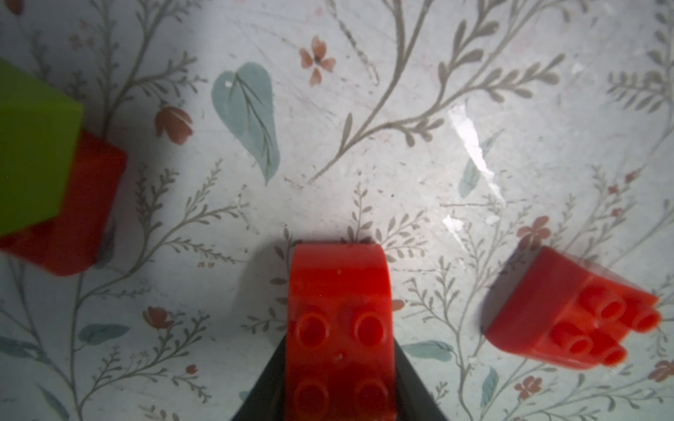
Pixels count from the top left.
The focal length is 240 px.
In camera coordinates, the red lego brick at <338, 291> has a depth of 0.071m.
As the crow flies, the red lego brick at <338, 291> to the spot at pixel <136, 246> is 0.080m.
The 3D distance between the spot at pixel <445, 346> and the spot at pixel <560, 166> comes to 0.087m.
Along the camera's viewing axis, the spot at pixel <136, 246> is 0.091m out.
